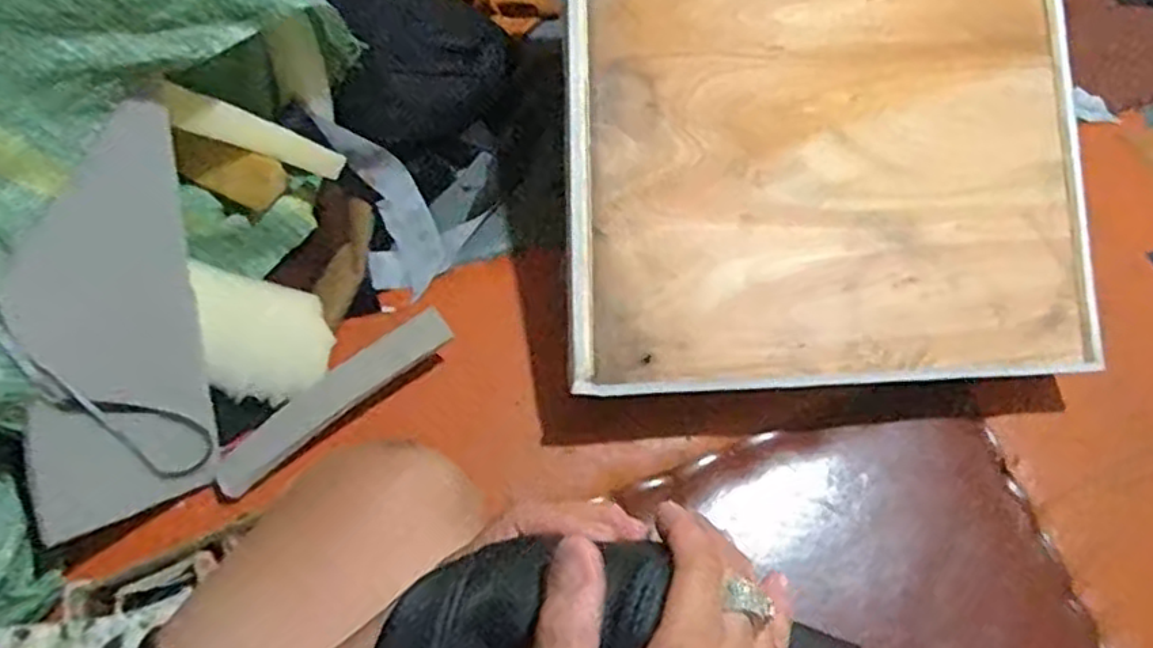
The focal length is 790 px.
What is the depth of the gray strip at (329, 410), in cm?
74.3
